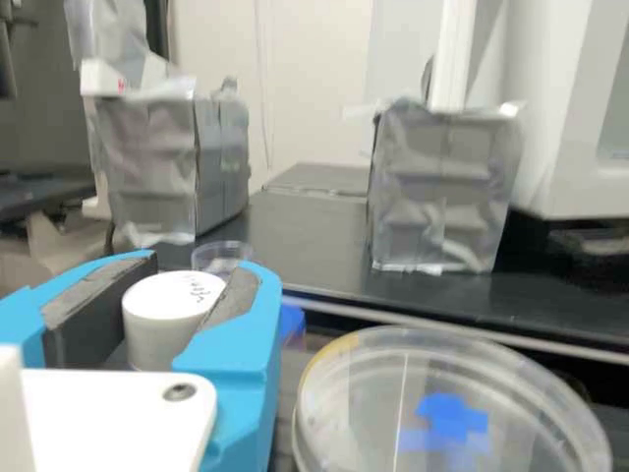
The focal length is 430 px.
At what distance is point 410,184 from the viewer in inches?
11.67

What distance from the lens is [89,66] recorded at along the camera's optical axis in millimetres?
326

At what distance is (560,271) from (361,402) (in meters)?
0.232

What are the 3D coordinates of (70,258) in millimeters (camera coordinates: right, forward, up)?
(-238, 416, -22)

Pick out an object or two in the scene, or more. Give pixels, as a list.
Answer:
- white cap (174,301)

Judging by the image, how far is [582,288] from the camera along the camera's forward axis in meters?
0.293

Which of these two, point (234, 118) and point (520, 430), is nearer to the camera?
point (520, 430)

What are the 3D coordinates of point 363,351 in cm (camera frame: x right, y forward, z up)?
(2.0, 18.8, -5.1)

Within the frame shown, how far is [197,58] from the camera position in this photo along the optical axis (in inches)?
47.18

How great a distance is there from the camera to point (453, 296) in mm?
273

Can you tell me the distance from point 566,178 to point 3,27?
50.9 centimetres

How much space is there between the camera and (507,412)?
0.500ft

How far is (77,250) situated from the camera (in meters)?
0.427

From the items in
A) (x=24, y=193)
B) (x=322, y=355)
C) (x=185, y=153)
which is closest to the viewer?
(x=322, y=355)

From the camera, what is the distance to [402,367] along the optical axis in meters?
0.178

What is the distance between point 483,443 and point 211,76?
1.229 meters

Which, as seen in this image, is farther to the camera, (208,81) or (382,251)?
(208,81)

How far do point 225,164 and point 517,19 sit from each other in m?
0.259
